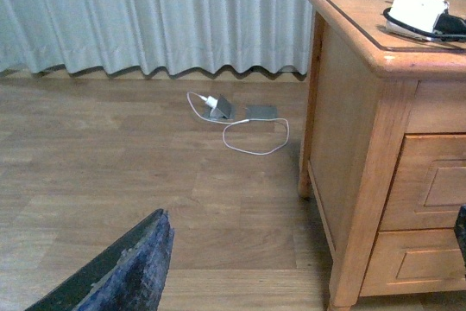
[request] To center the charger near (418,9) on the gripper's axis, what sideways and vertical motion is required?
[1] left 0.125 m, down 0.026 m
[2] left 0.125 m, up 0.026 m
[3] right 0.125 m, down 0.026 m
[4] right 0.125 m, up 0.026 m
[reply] 4
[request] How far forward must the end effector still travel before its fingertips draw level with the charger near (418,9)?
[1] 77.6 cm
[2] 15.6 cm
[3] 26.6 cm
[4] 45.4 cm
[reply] 3
